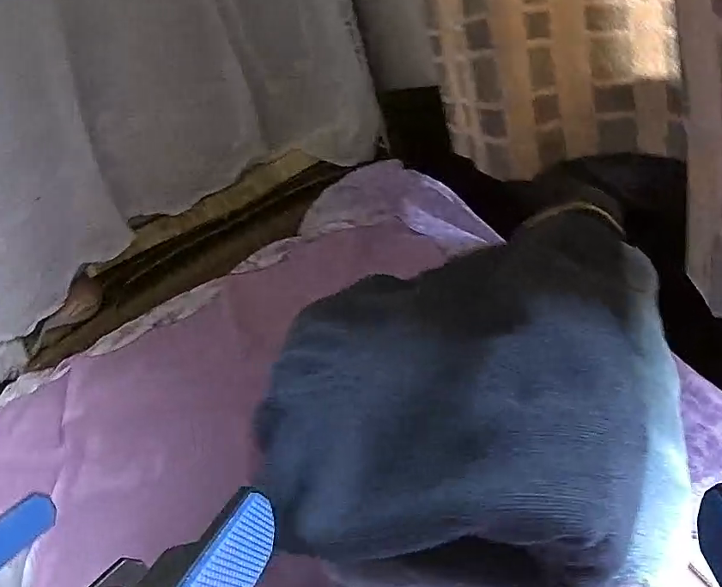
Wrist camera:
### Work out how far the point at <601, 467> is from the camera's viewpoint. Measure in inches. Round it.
6in.

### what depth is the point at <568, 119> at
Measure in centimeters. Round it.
48cm.

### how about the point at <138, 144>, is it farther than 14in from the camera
Yes.

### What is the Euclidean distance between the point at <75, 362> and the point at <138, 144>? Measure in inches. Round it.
12in.

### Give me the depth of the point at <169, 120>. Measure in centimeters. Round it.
73cm.

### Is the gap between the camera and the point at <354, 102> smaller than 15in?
No.

